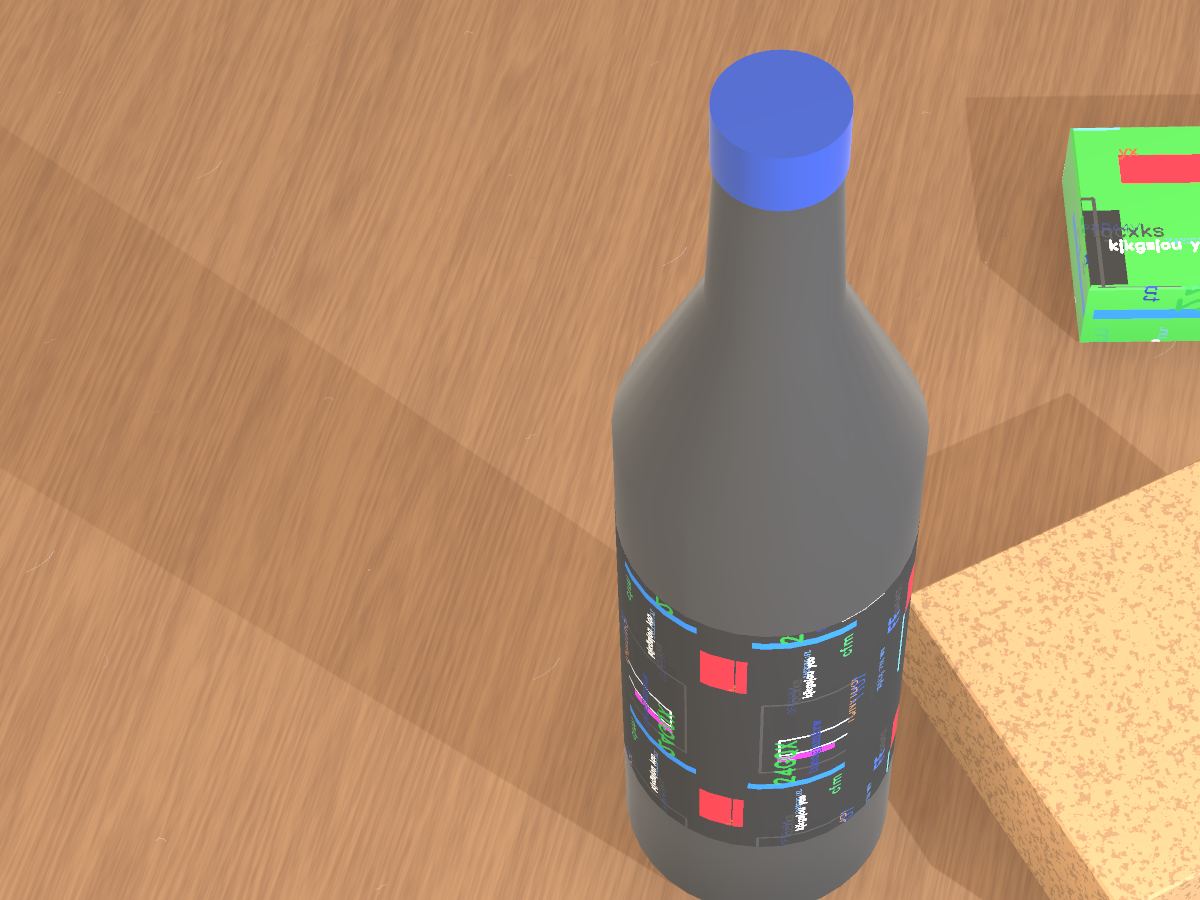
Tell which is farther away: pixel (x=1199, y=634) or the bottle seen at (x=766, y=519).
Pixel (x=1199, y=634)
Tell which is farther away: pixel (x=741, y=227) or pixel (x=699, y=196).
Pixel (x=699, y=196)
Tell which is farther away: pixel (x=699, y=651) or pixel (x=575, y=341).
Pixel (x=575, y=341)
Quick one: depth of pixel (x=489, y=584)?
910 mm
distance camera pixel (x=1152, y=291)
934 mm
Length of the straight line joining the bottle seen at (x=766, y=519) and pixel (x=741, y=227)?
83 mm
